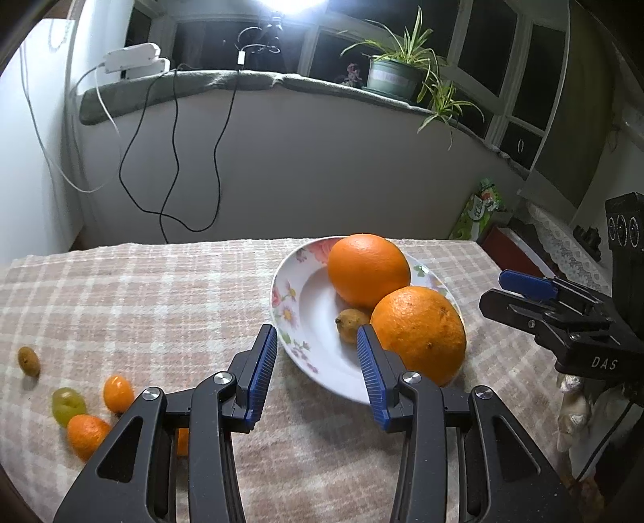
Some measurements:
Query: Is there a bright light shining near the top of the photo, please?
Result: Yes, there is.
Query: how far away is the surface at (249,282) from the camera in this shot
Report lengths in centimetres.
Result: 23.3
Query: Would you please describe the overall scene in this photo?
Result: A table covered with a checked beige and white cloth holds some fruit, partly on a floral-patterned plate and partly on the cloth. Dark gripper jaws with blue pads reach in from the bottom, and another similar gripper is on the right. Behind the table are a pale wall with hanging cables and a window that looks dark outside.
Query: The plate at (290,297) closer than the surface at (239,206)?
Result: yes
Query: Could you tell me how far apart the plate at (290,297) and the surface at (239,206) really are? Report lengths in centimetres.
Result: 41.7
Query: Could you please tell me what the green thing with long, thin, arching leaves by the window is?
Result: A potted plant
